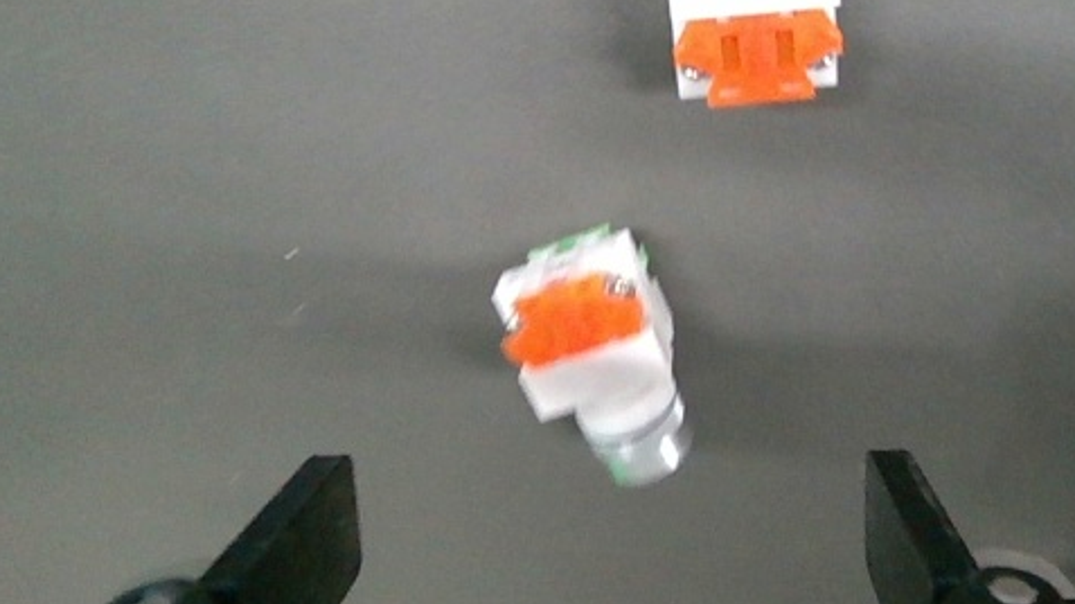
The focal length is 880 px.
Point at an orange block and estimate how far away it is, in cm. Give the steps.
Pixel: (756, 57)
Edge pixels: (680, 67), (841, 51)
Size in pixels = √((841 − 680)² + (67 − 51)²) = 162 px
Real size ≈ 3.6 cm
Distance from the camera = focal length × real size ÷ size in pixels = 880 × 3.6 ÷ 162 = 19.6 cm
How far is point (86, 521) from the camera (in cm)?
28.0
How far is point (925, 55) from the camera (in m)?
0.224
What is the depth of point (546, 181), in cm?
23.8
